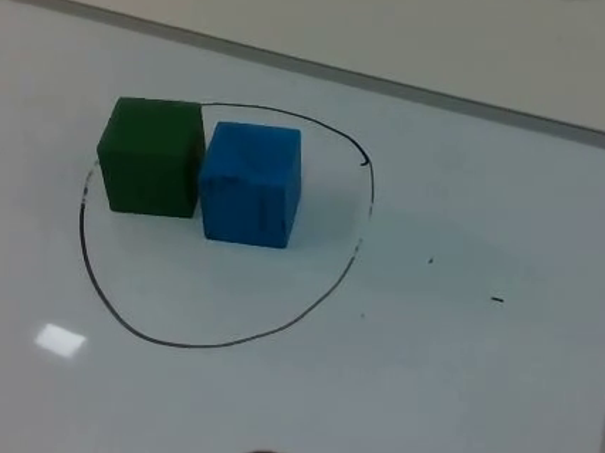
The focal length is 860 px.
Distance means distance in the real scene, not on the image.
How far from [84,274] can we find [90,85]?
17.6 centimetres

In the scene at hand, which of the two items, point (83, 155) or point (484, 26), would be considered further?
point (484, 26)

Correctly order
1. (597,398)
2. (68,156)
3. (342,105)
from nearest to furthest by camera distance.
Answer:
1. (597,398)
2. (68,156)
3. (342,105)

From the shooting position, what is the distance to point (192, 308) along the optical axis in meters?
0.472

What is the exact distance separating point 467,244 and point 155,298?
18.2cm

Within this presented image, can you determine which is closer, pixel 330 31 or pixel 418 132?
pixel 418 132

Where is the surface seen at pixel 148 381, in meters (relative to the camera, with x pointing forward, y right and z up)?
(0.438, -0.078, -0.079)

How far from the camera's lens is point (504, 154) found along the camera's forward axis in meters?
0.562

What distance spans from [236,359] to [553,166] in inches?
9.70

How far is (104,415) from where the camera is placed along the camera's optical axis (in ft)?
1.392

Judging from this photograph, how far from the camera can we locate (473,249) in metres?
0.502

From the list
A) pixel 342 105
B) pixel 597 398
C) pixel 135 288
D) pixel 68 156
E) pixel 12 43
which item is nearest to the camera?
pixel 597 398

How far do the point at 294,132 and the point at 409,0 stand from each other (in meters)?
0.257

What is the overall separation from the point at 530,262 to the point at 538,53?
22.0 cm

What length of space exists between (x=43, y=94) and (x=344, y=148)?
0.211 meters

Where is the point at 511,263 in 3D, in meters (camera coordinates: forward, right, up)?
(0.494, 0.120, -0.021)

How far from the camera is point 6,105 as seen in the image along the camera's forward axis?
1.955 ft

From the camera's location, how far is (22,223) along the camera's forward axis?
0.519 meters

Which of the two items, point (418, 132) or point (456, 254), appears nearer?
point (456, 254)

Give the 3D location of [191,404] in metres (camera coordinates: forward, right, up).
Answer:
(0.428, -0.056, -0.089)

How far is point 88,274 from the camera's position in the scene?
490 millimetres

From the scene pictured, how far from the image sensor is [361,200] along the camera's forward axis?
531mm

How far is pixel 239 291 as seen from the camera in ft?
1.573
